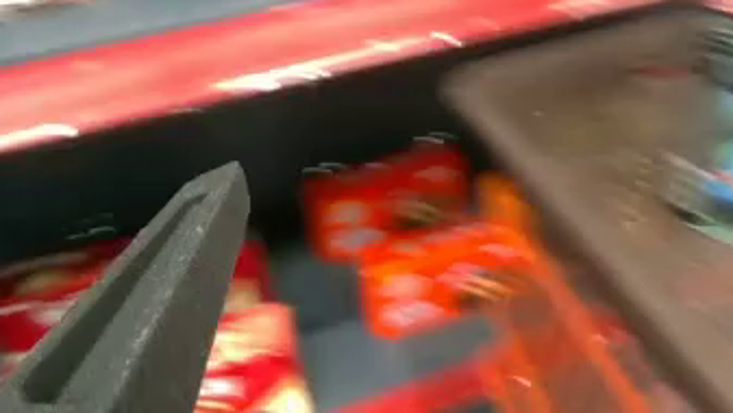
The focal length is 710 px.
[request] Of point (x=288, y=207) and point (x=634, y=79), which lies nearer to the camera? Tell me briefly.
[reply] Point (x=634, y=79), it seems.
[request] Need depth of point (x=309, y=253) from the camera. Tell me briefly.
[reply] Maybe 0.721 meters.
[request] I want to know how far point (x=272, y=207) is from the camera. Answer in a sentence.
[reply] I'd estimate 0.760 meters.
[request] Taking depth into account, what's the distance between point (x=288, y=207) and point (x=272, y=207)? Answer in a sentence.
[reply] It comes to 0.015 meters.
